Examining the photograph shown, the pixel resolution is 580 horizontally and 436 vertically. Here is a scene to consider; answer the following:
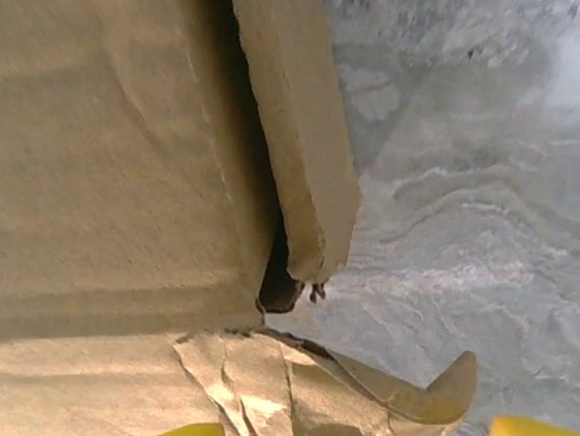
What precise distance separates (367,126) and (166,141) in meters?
0.06

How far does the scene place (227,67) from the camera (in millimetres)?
89

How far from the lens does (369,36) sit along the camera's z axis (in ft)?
0.42

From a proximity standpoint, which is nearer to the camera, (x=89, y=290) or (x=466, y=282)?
(x=89, y=290)

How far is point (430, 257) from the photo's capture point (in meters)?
0.14

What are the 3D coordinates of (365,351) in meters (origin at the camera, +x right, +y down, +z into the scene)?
(0.023, 0.041, 0.165)

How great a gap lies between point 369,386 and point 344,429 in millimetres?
10

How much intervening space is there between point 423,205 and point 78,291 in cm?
8.3

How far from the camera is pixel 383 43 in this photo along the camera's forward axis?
126 mm

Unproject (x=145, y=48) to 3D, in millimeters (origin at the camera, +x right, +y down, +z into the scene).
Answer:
(-21, -25, 83)

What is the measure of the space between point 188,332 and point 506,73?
0.09 meters

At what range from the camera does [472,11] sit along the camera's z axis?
11.8 centimetres

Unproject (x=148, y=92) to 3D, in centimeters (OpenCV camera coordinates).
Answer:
(-2.1, -1.9, 8.6)

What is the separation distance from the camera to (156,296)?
102mm

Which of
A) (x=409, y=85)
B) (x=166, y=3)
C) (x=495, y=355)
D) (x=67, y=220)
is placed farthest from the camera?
(x=495, y=355)

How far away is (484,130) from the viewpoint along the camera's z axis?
0.13 meters

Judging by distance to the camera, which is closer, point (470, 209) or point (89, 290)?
point (89, 290)

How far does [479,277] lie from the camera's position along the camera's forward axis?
0.14 meters

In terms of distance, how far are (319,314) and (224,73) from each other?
3.67 inches

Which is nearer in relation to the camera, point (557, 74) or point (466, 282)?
point (557, 74)

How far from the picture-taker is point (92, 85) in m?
0.09

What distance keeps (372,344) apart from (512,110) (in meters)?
0.08

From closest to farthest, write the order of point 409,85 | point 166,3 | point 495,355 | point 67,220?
point 166,3 < point 67,220 < point 409,85 < point 495,355
